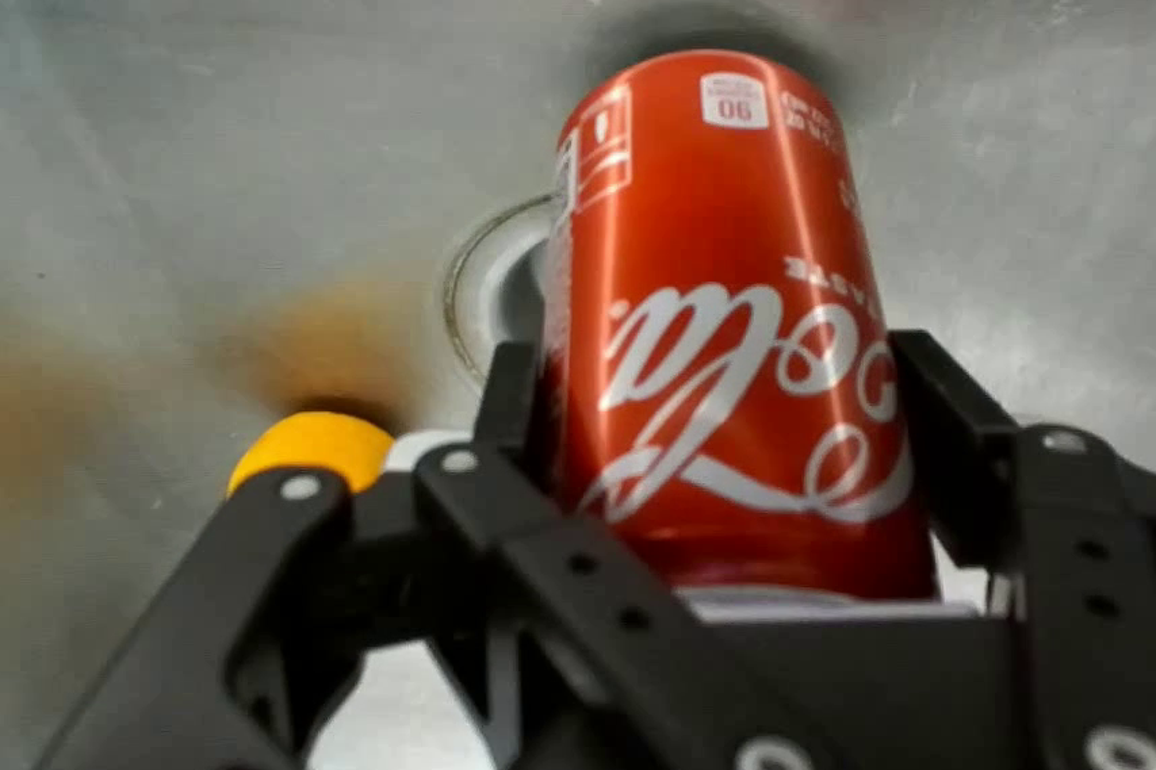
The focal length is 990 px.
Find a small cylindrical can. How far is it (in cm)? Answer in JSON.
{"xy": [719, 375], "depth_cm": 13.2}
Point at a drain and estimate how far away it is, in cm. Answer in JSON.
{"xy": [492, 294], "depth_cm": 26.6}
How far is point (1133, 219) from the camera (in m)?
0.200
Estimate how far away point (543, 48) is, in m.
0.197
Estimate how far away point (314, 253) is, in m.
0.257
